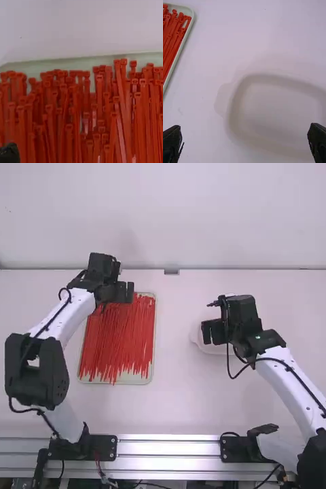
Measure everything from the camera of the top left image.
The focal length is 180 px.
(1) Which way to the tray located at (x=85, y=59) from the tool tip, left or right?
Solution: Easy: left.
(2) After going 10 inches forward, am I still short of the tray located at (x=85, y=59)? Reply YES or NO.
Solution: NO
